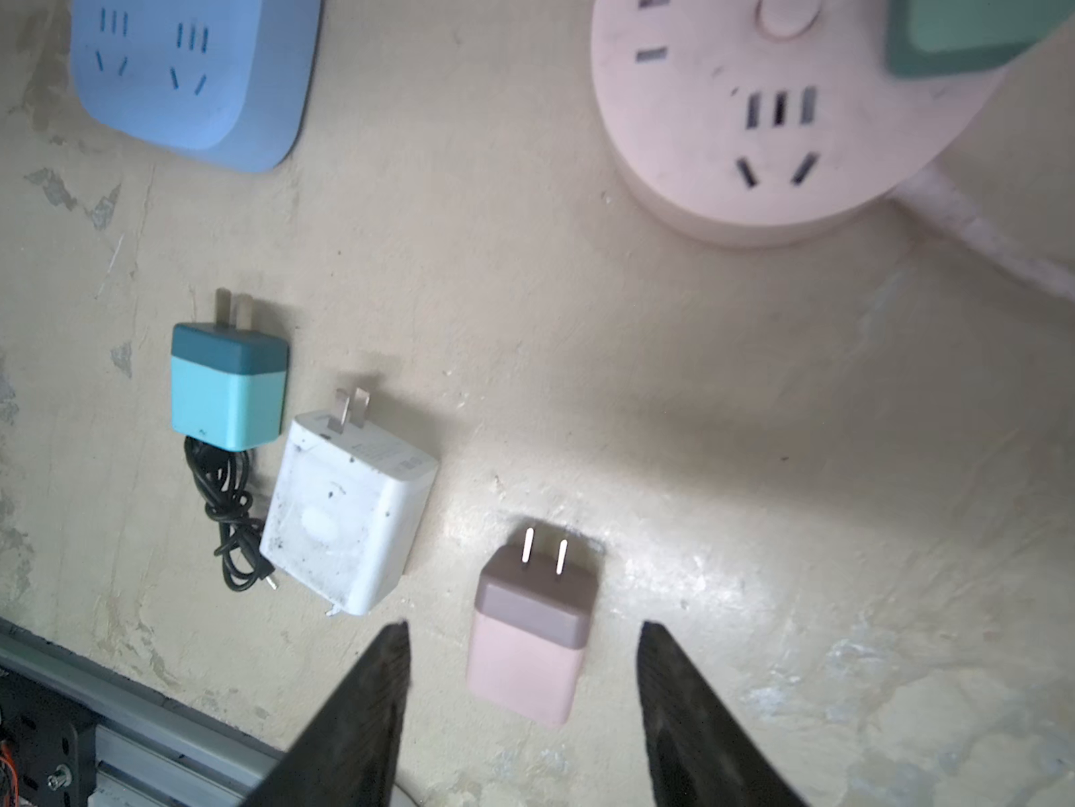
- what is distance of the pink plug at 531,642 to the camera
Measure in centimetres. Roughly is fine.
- That's 16 centimetres.
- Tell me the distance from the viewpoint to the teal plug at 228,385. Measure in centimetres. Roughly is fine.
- 19 centimetres.
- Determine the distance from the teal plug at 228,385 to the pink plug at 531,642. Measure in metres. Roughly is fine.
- I get 0.15 metres.
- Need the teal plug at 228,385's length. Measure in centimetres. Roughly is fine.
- My estimate is 7 centimetres.
